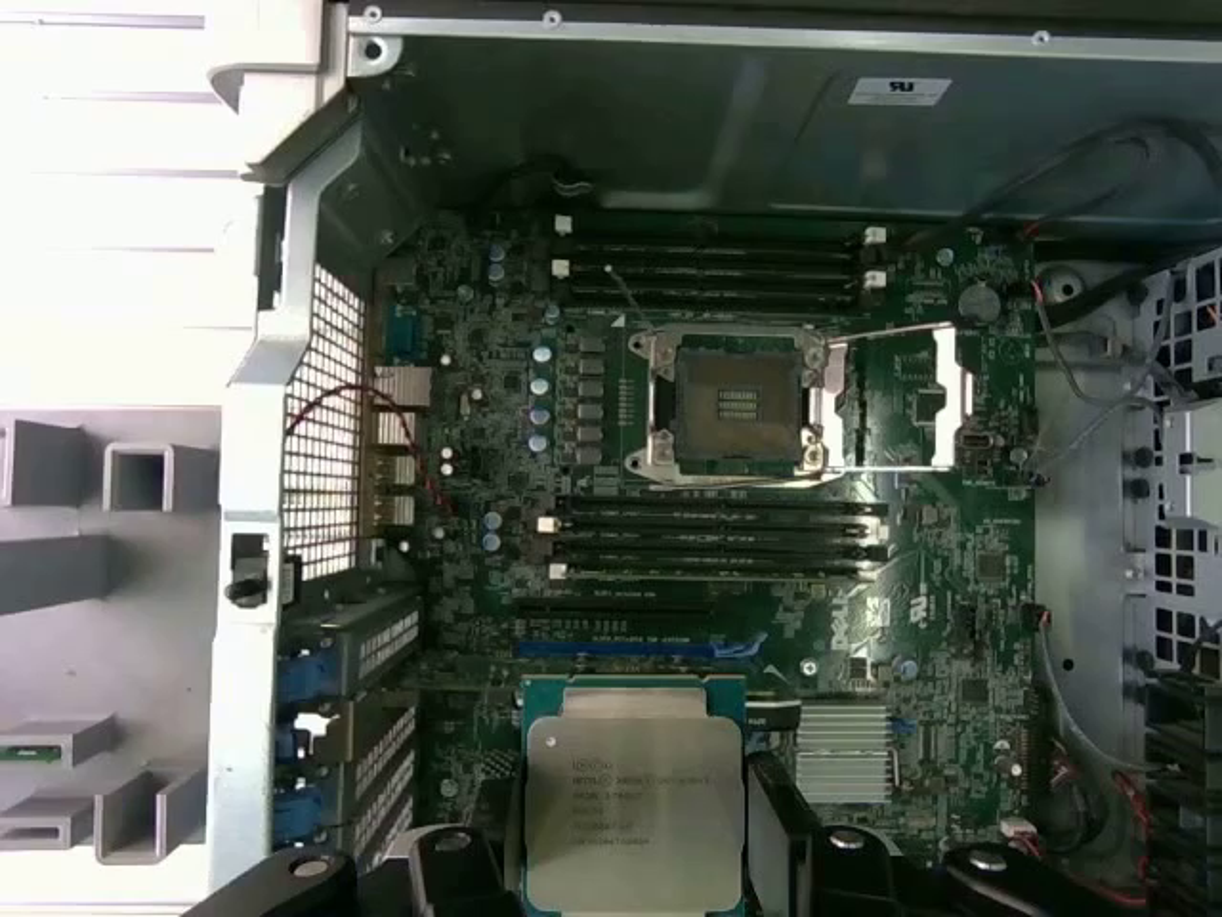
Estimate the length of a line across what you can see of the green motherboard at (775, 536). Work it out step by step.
True size: about 30.1 cm
Edge pixels: (384, 533), (1031, 539)
Size in the image = sqrt((1031 - 384)^2 + (539 - 533)^2) = 647 px
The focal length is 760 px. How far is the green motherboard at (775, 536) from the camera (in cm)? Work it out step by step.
Distance from the camera = focal length * true size / size in the image = 760 * 30.1 / 647 = 35.4 cm
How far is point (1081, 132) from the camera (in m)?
0.270
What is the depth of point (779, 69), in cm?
23.8
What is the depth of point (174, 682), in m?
0.359
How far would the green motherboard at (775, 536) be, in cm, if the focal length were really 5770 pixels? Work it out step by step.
Distance from the camera = focal length * true size / size in the image = 5770 * 30.1 / 647 = 268.4 cm
